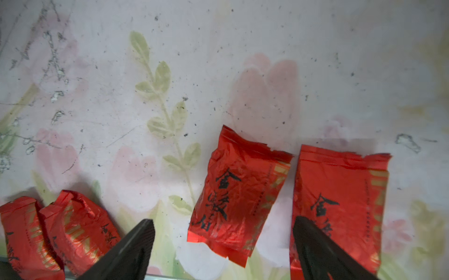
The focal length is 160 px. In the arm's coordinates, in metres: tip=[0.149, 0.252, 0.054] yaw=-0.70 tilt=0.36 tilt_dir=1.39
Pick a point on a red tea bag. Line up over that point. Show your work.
Red tea bag: at (236, 193)
Going straight down, the gripper lands at: (227, 209)
Offset right in the image ≈ 0.005 m
Offset up in the image ≈ 0.011 m
Image right, in the arm's axes = (cos(yaw), sin(yaw)) = (cos(-0.70), sin(-0.70)) = (0.765, -0.644)
Image up, in the arm's axes = (-sin(yaw), cos(yaw)) = (0.644, 0.765)
Move = offset right × image right + offset up × image up = 0.005 × (0.765, -0.644) + 0.011 × (0.644, 0.765) = (0.011, 0.005) m
New position = tip + move = (0.149, 0.252) + (0.011, 0.005) = (0.160, 0.257) m
Length of the move = √(0.011² + 0.005²) = 0.012 m
Lined up already (within 0.02 m)? 0.012 < 0.02, so yes
